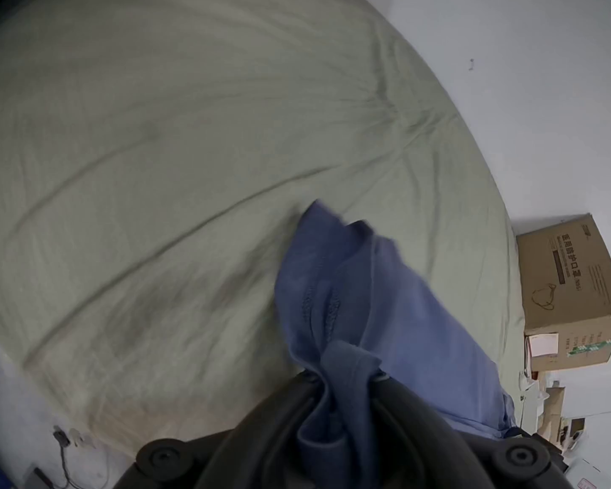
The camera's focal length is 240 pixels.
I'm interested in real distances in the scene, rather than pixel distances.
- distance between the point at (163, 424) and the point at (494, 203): 92.0 cm
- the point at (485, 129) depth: 76.0 cm
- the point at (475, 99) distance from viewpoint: 70.0 cm
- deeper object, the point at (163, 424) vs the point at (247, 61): the point at (247, 61)
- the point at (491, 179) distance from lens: 76.6 cm
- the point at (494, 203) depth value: 63.5 cm
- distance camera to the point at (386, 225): 19.9 cm
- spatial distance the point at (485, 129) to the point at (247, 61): 106.6 cm
